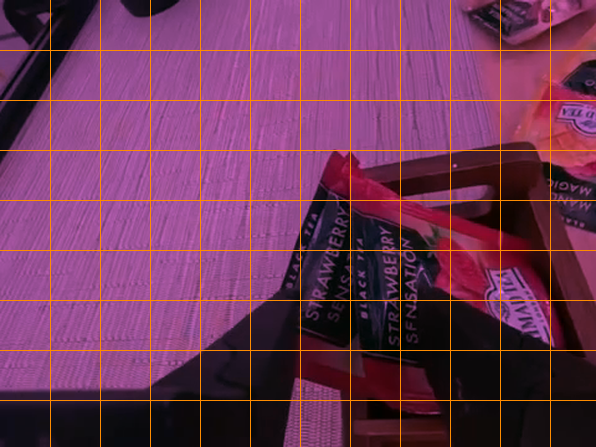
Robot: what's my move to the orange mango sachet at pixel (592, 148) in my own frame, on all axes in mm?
123 millimetres right, 26 millimetres up, 98 millimetres forward.
